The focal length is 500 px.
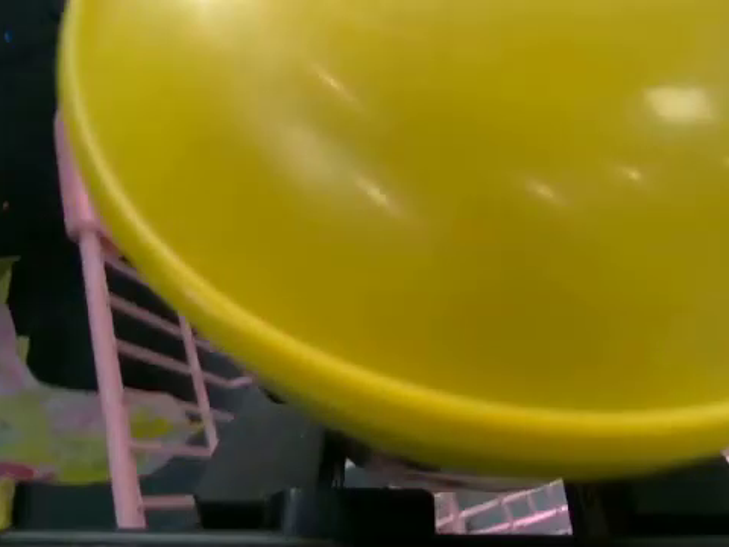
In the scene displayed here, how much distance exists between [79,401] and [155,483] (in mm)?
145

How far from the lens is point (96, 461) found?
34.9 cm

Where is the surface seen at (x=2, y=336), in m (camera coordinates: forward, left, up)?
(0.240, 0.166, -0.029)

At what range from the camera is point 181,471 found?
38.8cm

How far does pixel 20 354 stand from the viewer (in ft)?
0.79

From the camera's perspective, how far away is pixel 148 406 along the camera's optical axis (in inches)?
13.14

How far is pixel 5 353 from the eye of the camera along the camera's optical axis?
0.792ft

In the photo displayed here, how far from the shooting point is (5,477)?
347mm

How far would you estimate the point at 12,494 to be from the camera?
40.6 centimetres

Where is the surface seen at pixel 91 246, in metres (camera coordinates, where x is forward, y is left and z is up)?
(0.207, 0.109, 0.011)

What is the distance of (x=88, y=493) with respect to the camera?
1.308ft

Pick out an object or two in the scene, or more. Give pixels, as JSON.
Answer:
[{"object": "yellow lid", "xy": [495, 198]}]
